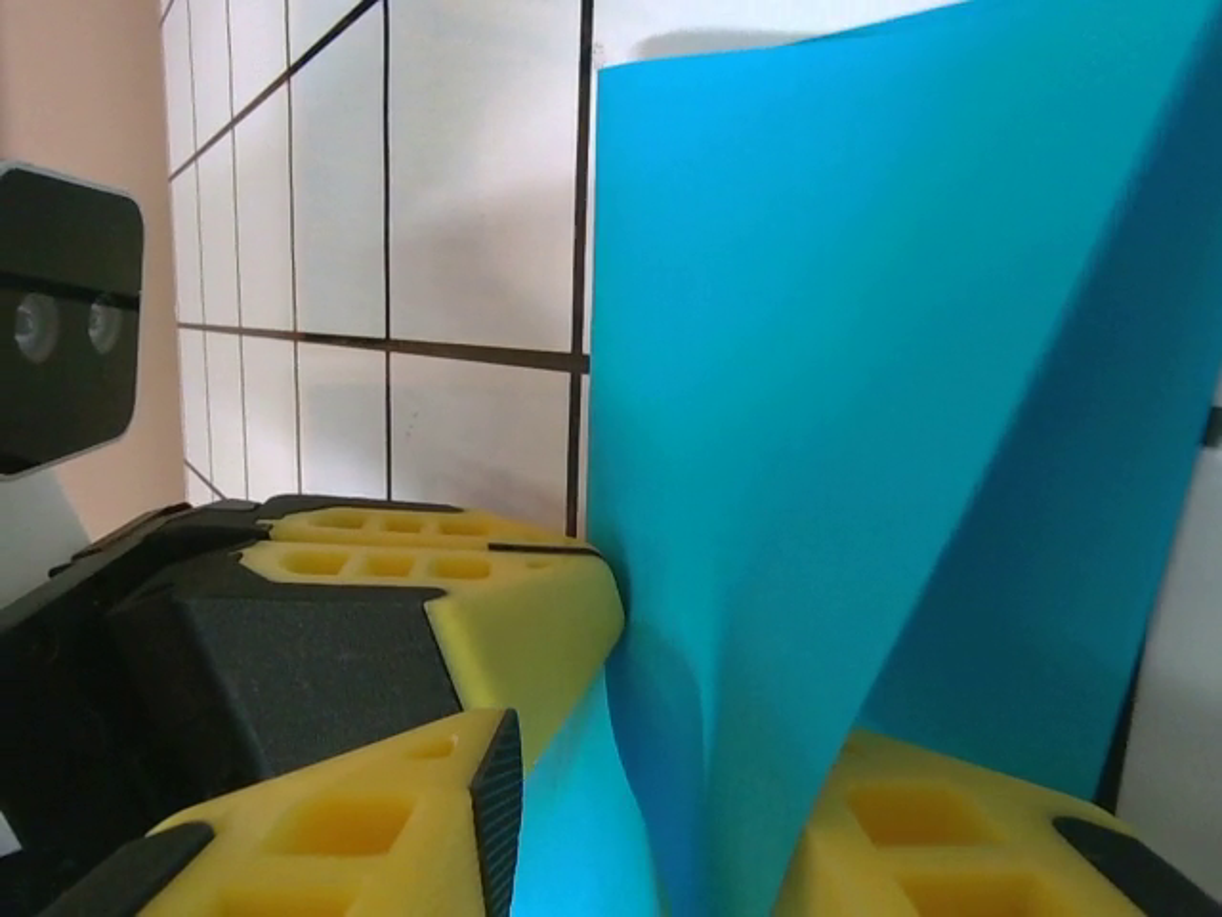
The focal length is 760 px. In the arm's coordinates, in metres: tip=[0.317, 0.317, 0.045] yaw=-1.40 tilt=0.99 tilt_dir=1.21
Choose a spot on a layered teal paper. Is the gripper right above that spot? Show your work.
Layered teal paper: pixel (909, 256)
Spot straight below the gripper: (743, 708)
Offset right in the image ~ 0.023 m
Offset up in the image ~ 0.058 m
Image right, in the arm's axes = (cos(yaw), sin(yaw)) = (cos(-1.40), sin(-1.40)) = (0.170, -0.985)
Image up, in the arm's axes = (-sin(yaw), cos(yaw)) = (0.985, 0.170)
Move = offset right * image right + offset up * image up = 0.023 * (0.170, -0.985) + 0.058 * (0.985, 0.170) = (0.061, -0.013) m
Goal = tip + move = (0.317, 0.317) + (0.061, -0.013) = (0.378, 0.304) m
Length of the move = sqrt(0.061**2 + (-0.013)**2) = 0.062 m
Lined up (within 0.02 m)? 0.062 >= 0.02, so no
